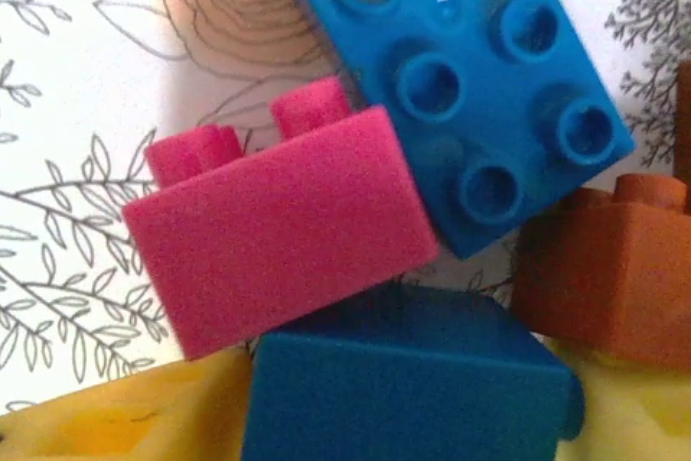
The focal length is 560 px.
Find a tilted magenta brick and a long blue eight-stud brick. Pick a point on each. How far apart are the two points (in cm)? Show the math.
Tilted magenta brick: pixel (279, 231), depth ≈ 6.3 cm
Long blue eight-stud brick: pixel (429, 29), depth ≈ 7.7 cm
Offset in the image plane ≈ 3.1 cm
Depth offset = 7.7 - 6.3 = 1.4 cm
Distance = √(offset in the image plane² + depth offset²) = √(3.1² + 1.4²) = 3.4 cm
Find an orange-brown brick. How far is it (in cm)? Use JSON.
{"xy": [668, 289], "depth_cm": 7.2}
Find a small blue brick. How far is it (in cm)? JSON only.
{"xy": [401, 390], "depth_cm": 6.6}
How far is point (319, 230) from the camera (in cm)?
6.4
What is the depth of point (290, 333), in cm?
6.6
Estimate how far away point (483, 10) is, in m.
0.078
